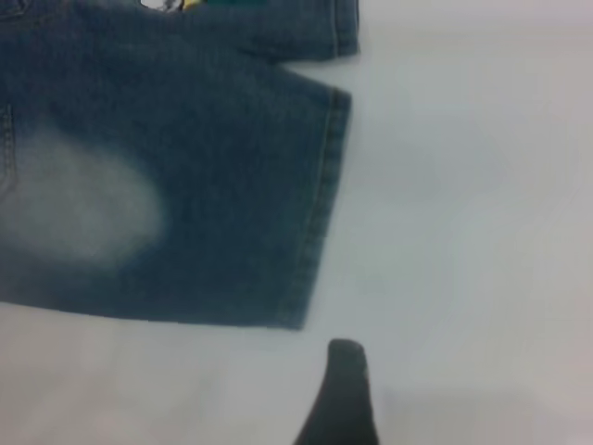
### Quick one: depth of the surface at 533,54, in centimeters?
44 centimeters.

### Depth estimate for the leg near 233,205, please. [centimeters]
43 centimeters.

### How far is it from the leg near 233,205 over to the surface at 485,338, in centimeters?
20 centimeters.

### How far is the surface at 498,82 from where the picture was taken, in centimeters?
44 centimeters.

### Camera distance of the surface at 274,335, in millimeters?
399 millimeters.

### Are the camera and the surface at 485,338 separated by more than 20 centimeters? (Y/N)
Y.

